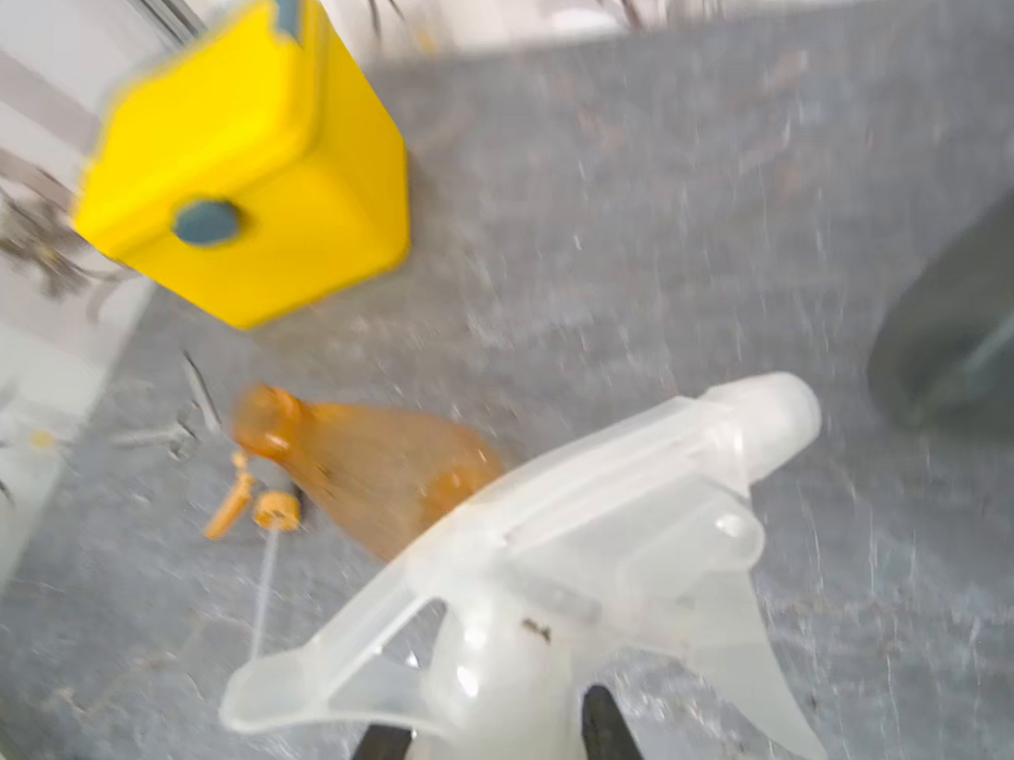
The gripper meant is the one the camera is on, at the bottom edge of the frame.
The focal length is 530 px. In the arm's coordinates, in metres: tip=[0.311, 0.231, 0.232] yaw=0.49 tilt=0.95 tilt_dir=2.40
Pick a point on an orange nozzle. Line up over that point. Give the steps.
Orange nozzle: pixel (265, 504)
Spot straight below the gripper: (665, 697)
Offset right in the picture ≈ -0.273 m
Offset up in the picture ≈ 0.119 m
Picture right, in the arm's axes = (cos(yaw), sin(yaw)) = (cos(0.49), sin(0.49)) = (0.882, 0.471)
Picture up, in the arm's axes = (-sin(yaw), cos(yaw)) = (-0.471, 0.882)
Move = offset right × picture right + offset up × picture up = -0.273 × (0.882, 0.471) + 0.119 × (-0.471, 0.882) = (-0.297, -0.024) m
Target = tip + move = (0.311, 0.231) + (-0.297, -0.024) = (0.014, 0.207) m
Length of the move = √((-0.297)² + (-0.024)²) = 0.298 m
Lined up before the move (within 0.02 m)? 0.298 ≥ 0.02, so no
